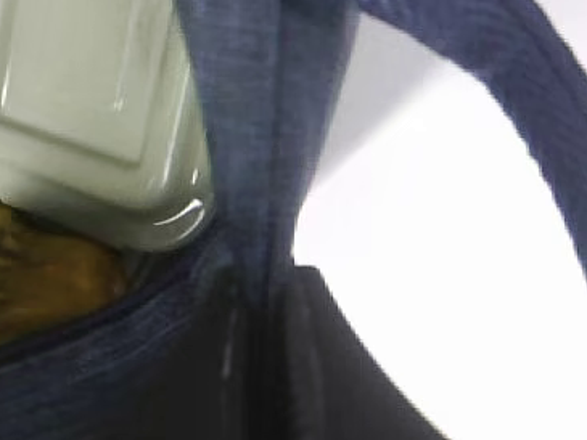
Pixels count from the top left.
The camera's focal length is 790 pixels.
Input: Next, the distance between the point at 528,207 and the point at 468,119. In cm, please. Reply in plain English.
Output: 3.8 cm
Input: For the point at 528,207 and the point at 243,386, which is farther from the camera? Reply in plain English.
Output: It would be the point at 528,207.
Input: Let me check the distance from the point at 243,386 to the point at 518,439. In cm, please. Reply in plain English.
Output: They're about 24.0 cm apart.
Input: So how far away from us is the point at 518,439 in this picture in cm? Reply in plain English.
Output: Close to 30.4 cm.
